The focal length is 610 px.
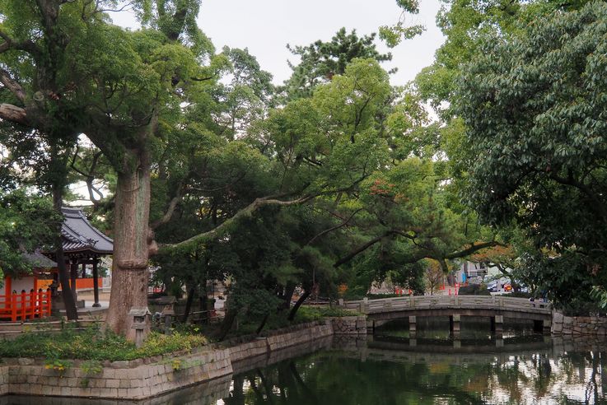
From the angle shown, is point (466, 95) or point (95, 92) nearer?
point (466, 95)

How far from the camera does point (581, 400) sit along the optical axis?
16.4m

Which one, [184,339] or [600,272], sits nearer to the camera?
[600,272]

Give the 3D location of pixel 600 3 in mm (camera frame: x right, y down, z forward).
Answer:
(4913, -3287, 10148)

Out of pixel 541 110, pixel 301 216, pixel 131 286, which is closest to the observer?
pixel 541 110

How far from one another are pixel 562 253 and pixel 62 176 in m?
14.8

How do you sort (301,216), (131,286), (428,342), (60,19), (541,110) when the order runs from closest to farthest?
(541,110)
(60,19)
(131,286)
(301,216)
(428,342)

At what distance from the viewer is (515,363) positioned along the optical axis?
76.9 feet

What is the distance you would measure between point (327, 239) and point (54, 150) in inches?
445

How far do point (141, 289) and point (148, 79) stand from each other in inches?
247

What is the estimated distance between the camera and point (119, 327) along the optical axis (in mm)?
17344

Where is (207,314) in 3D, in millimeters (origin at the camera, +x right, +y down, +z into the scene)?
(-3690, 4273, 23516)

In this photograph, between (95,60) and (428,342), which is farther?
(428,342)

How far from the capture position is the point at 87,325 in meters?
18.7

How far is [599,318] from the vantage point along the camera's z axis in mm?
29516

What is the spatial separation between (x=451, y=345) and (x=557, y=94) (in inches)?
839

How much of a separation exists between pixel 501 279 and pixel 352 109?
33.4 m

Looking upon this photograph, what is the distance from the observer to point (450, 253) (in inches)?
1132

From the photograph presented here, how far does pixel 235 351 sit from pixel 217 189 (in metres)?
5.86

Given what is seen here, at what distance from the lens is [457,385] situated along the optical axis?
18891 mm

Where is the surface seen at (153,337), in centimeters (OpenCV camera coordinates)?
(-421, 380, 1723)

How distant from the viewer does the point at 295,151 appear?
21.0 meters

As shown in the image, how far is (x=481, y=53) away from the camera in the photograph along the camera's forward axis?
1155cm
